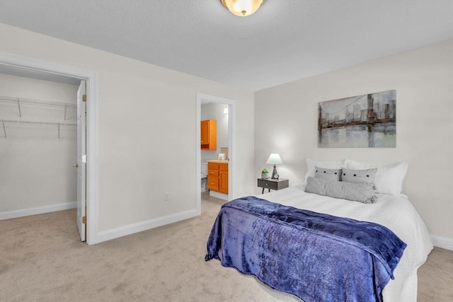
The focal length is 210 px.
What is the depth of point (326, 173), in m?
2.881
